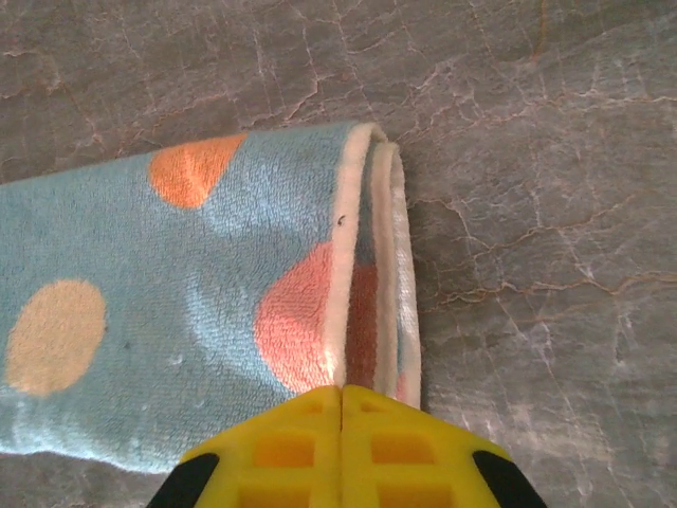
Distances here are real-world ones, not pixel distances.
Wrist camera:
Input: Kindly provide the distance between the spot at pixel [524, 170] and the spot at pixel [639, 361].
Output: 7.1 cm
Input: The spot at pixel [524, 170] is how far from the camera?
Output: 13.8 cm
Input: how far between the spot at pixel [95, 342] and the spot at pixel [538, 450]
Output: 16.2 cm
